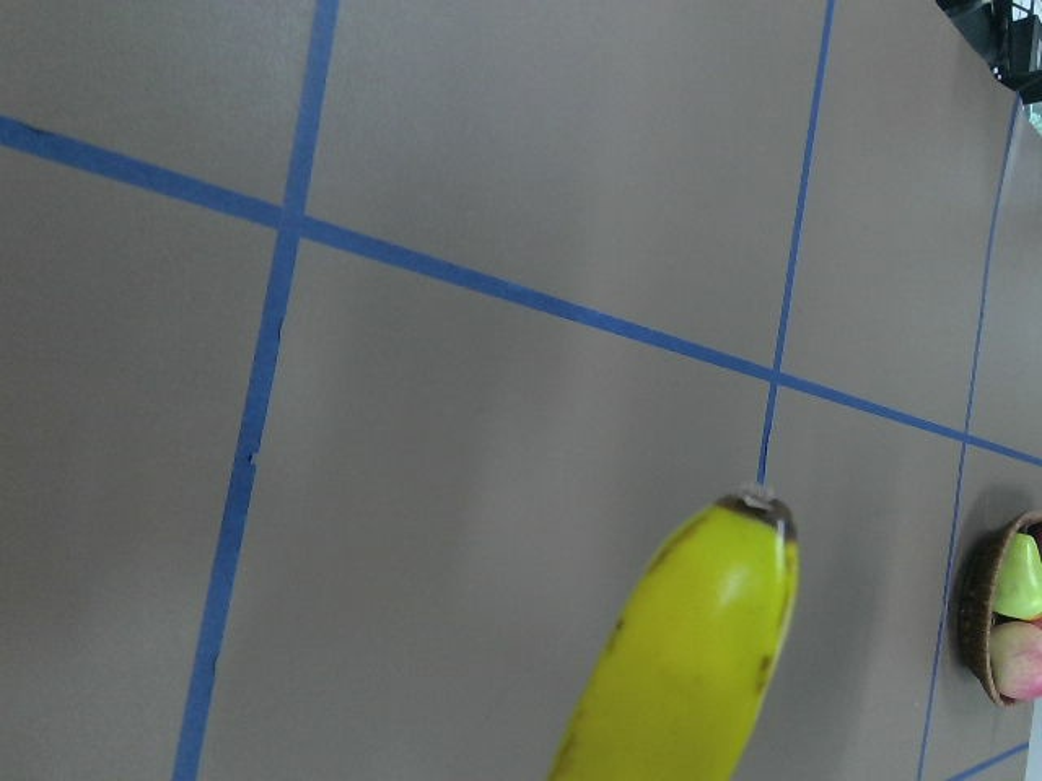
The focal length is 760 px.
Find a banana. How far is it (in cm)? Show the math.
Location: (668, 711)
Edge pixels: (621, 618), (767, 685)
Apparent span = sqrt((767 - 621)**2 + (685 - 618)**2) = 161 px
Actual span ~ 3.1 cm
Depth = focal length * actual span / apparent span = 760 * 3.1 / 161 = 14.6 cm
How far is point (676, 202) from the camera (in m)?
0.49
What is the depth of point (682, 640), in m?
0.15
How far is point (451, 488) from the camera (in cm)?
38.9
